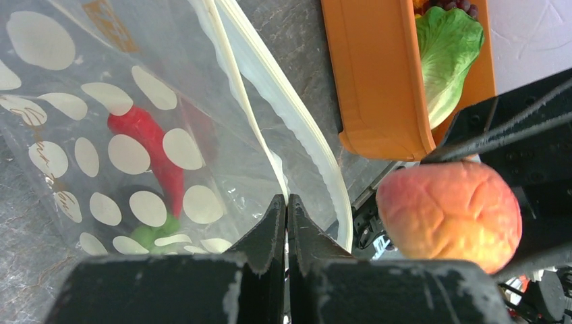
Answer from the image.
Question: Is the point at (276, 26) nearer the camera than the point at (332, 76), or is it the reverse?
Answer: The point at (276, 26).

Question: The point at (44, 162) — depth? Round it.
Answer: 26 cm.

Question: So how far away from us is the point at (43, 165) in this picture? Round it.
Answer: 26 cm.

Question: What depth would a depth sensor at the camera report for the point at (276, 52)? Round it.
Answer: 42 cm.

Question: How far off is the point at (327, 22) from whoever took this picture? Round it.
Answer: 46 cm.

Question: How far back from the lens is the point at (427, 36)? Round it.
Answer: 42 cm.

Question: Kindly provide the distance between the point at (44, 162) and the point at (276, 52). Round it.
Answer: 31 cm.

